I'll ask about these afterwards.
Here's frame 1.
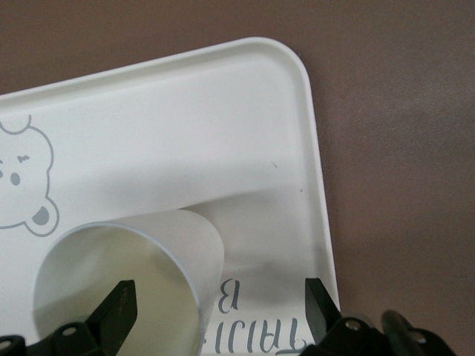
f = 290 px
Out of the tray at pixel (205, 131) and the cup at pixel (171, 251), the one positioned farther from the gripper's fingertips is the tray.
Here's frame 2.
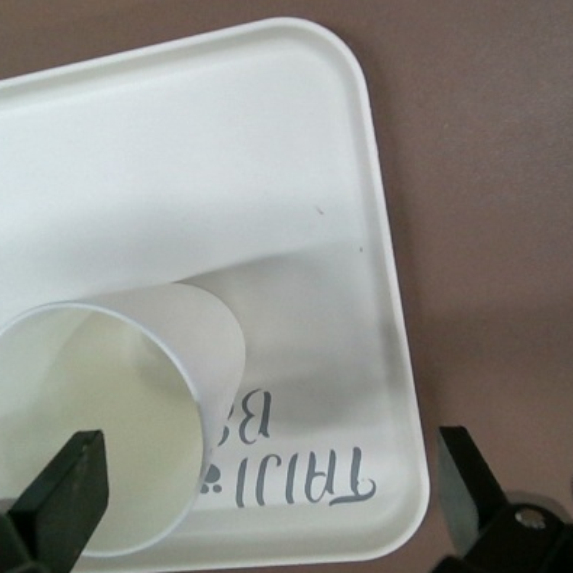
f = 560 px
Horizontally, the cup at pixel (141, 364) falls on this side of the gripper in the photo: left
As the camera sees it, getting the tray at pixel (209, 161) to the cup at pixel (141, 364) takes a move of 31 mm left, 87 mm down and 10 mm forward.
